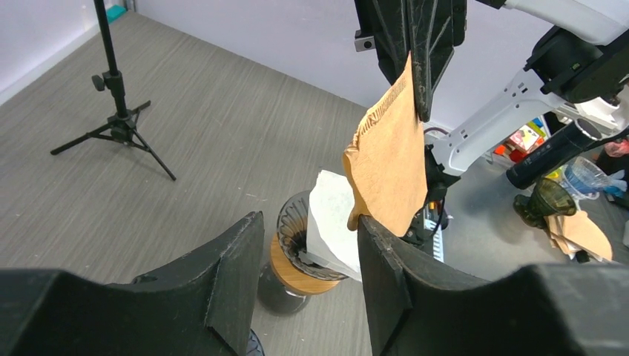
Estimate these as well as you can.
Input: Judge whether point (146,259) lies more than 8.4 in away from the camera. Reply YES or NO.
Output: YES.
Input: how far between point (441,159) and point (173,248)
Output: 465 mm.
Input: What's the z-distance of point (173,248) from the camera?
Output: 487 mm.
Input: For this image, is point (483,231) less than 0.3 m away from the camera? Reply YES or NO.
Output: NO.
